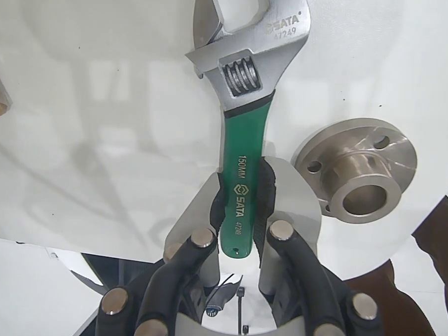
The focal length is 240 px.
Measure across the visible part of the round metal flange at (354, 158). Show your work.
Real span ~ 4.7 cm
Endpoints: (334, 124), (388, 213)
Span in pixels = sqrt((388 - 334)**2 + (213 - 124)**2) = 104 px
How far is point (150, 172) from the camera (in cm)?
13.0
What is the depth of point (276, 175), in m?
0.103
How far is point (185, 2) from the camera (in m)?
0.080
